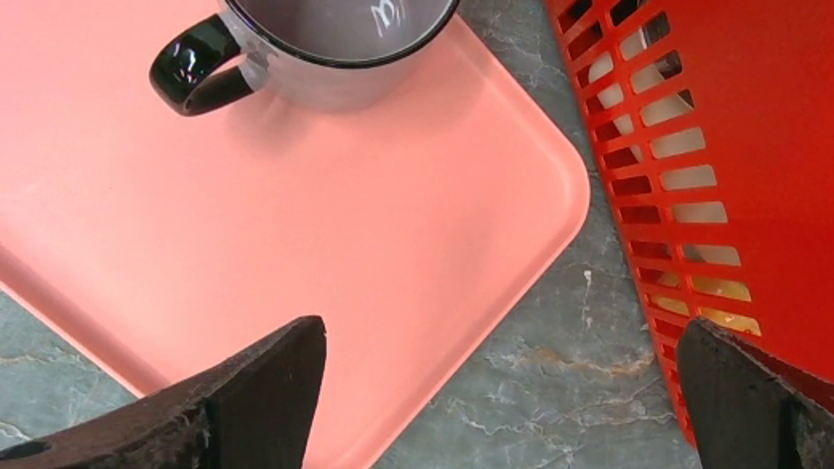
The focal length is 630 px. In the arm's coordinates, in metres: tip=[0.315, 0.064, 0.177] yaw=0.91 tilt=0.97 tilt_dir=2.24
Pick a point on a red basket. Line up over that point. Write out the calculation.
Red basket: at (764, 191)
Spot straight below the gripper: (390, 311)
Offset right in the image ≈ 0.105 m
Offset up in the image ≈ 0.042 m
Image right, in the arm's axes = (cos(yaw), sin(yaw)) = (cos(0.91), sin(0.91)) = (0.614, 0.790)
Image up, in the arm's axes = (-sin(yaw), cos(yaw)) = (-0.790, 0.614)
Move = offset right × image right + offset up × image up = 0.105 × (0.614, 0.790) + 0.042 × (-0.790, 0.614) = (0.031, 0.109) m
Goal = tip + move = (0.315, 0.064) + (0.031, 0.109) = (0.346, 0.173) m
Distance to move = √(0.031² + 0.109²) = 0.113 m
Lined up to begin with (within 0.02 m)? 0.113 ≥ 0.02, so no
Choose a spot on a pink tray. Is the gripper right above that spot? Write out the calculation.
Pink tray: at (164, 239)
Spot straight below the gripper: (390, 311)
Offset right in the image ≈ -0.097 m
Offset up in the image ≈ 0.034 m
Image right, in the arm's axes = (cos(yaw), sin(yaw)) = (cos(0.91), sin(0.91)) = (0.614, 0.790)
Image up, in the arm's axes = (-sin(yaw), cos(yaw)) = (-0.790, 0.614)
Move = offset right × image right + offset up × image up = -0.097 × (0.614, 0.790) + 0.034 × (-0.790, 0.614) = (-0.086, -0.056) m
Goal = tip + move = (0.315, 0.064) + (-0.086, -0.056) = (0.229, 0.008) m
Distance to move = √((-0.086)² + (-0.056)²) = 0.103 m
Lined up (within 0.02 m)? 0.103 ≥ 0.02, so no
